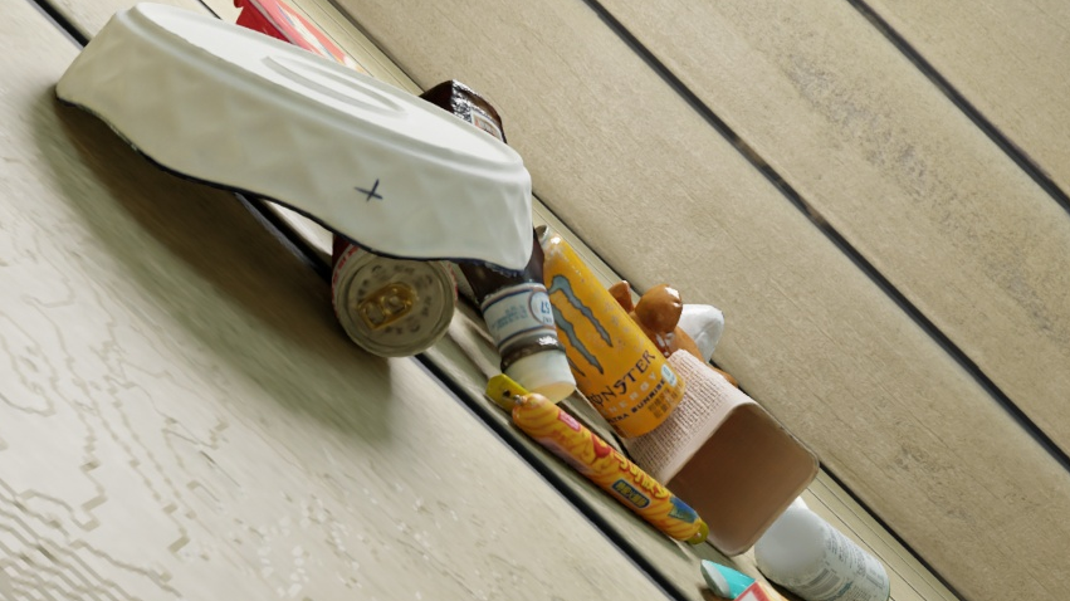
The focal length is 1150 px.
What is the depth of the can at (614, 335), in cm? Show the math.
Edge pixels: (535, 231), (680, 403)
Actual size parallel to the image plane ≈ 14.7 cm
Size in pixels = √((680 − 535)² + (403 − 231)²) = 225 px
Distance from the camera = focal length × actual size / size in pixels = 1150 × 14.7 / 225 = 75.1 cm
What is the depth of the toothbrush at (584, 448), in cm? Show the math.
Edge pixels: (487, 380), (706, 539)
Actual size parallel to the image plane ≈ 15.4 cm
Size in pixels = √((706 − 487)² + (539 − 380)²) = 271 px
Distance from the camera = focal length × actual size / size in pixels = 1150 × 15.4 / 271 = 65.4 cm
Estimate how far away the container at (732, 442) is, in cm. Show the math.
Edge pixels: (667, 358), (807, 487)
Actual size parallel to the image plane ≈ 13.1 cm
Size in pixels = √((807 − 667)² + (487 − 358)²) = 190 px
Distance from the camera = focal length × actual size / size in pixels = 1150 × 13.1 / 190 = 79.3 cm
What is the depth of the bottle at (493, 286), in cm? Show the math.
Edge pixels: (453, 80), (532, 393)
Actual size parallel to the image plane ≈ 18.7 cm
Size in pixels = √((532 − 453)² + (393 − 80)²) = 323 px
Distance from the camera = focal length × actual size / size in pixels = 1150 × 18.7 / 323 = 66.6 cm
